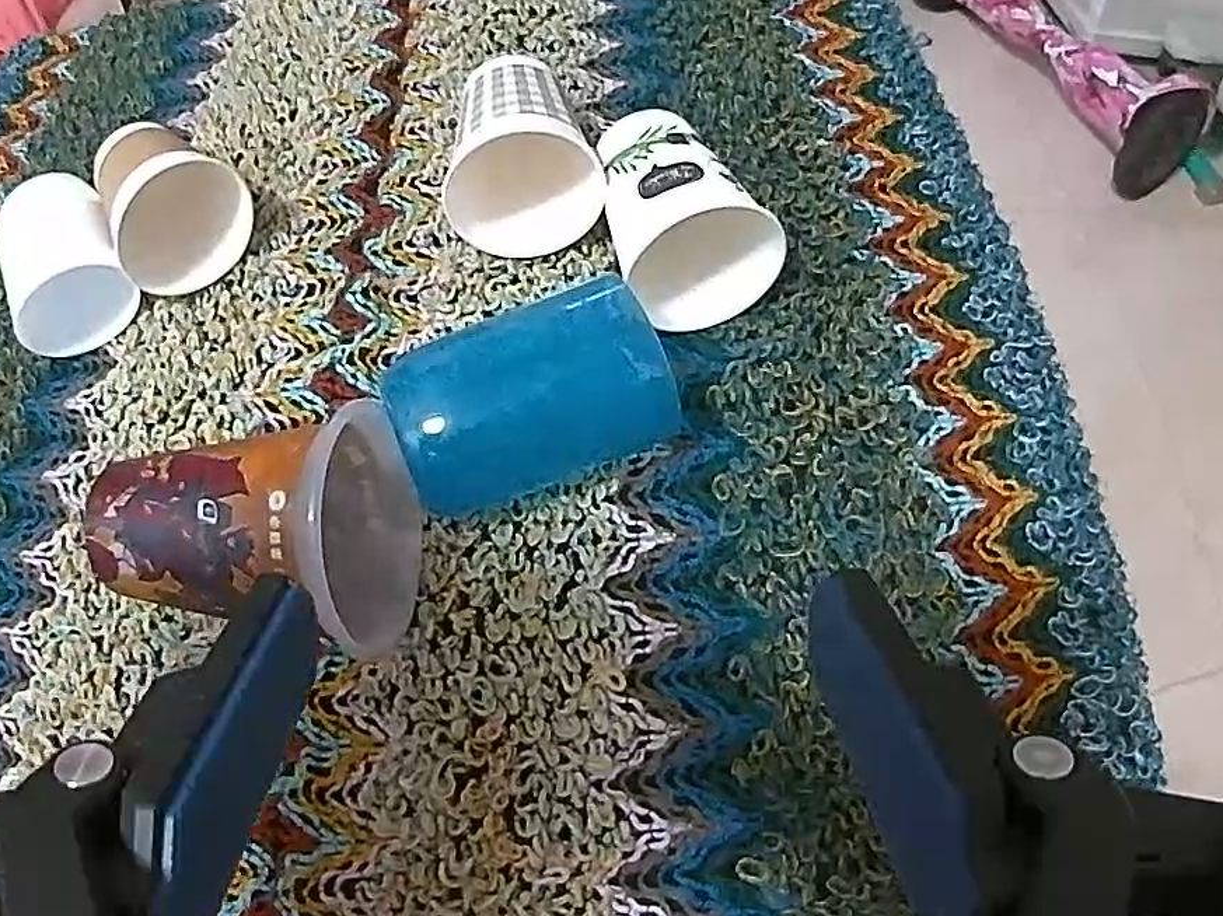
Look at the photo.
Operator: Which of the blue cup at 534,397 or the printed plastic cup at 696,245 would a wiper moving upward from the image's bottom border reach sooner?
Robot: the blue cup
Operator: If this image were mirrored top-to-bottom, would the blue cup at 534,397 then be to the right or left of the plain white cup at 66,289?
Robot: right
Operator: A sideways reach starts at the plain white cup at 66,289 and ends at the printed plastic cup at 696,245. Which image direction is that, right or left?
Robot: right
Operator: If pixels are streamed from the bottom row upward, does the printed plastic cup at 696,245 arrive before the blue cup at 534,397?
Robot: no
